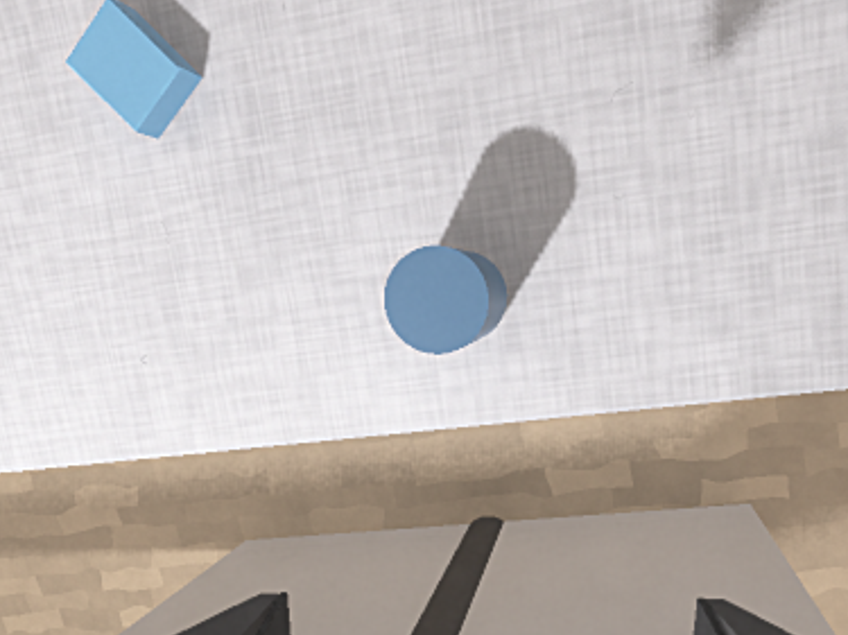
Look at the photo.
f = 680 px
side offset from the gripper to the block: Left: 6 inches
the cylinder relative to gripper: Left: 1 inch, up: 2 inches and forward: 4 inches
fingertip-to-point (35, 256) displacement: Left: 8 inches, up: 3 inches and forward: 7 inches
Euclidean distance to point (611, 159) from fingertips: 8 inches
required lateral move for point (100, 335): Left
